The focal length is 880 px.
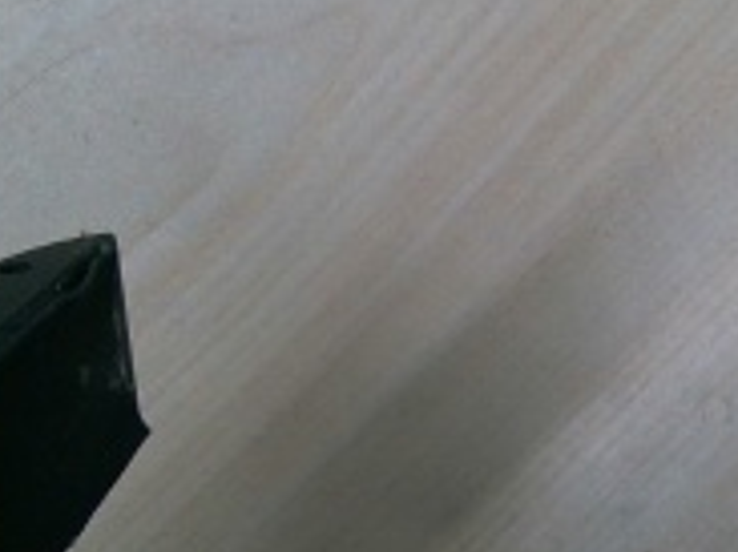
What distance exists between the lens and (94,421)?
9.0 cm

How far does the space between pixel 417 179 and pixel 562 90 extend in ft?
0.09

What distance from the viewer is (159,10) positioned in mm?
144

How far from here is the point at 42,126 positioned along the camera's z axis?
14.4cm

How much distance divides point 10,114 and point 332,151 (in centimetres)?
5.0

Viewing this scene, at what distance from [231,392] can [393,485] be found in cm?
3.0

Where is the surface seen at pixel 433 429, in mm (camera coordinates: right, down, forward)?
(11, 25, 143)

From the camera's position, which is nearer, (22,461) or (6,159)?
(22,461)

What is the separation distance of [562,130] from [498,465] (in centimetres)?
5.7

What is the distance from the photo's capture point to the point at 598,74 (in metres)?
0.14

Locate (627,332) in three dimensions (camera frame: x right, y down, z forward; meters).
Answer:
(0.044, 0.010, 0.144)

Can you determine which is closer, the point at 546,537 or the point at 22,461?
the point at 22,461

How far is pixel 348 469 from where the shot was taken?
0.14 meters

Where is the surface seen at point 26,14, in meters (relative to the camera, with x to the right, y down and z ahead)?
(-0.053, -0.041, 0.144)

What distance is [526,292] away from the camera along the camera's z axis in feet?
0.47

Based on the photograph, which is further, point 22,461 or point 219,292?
point 219,292

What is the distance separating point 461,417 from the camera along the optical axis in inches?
5.65

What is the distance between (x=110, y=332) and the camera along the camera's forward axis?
93mm

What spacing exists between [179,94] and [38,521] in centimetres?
8.1

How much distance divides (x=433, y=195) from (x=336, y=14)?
1.32 inches

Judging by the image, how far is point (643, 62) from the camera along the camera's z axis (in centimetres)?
14.4
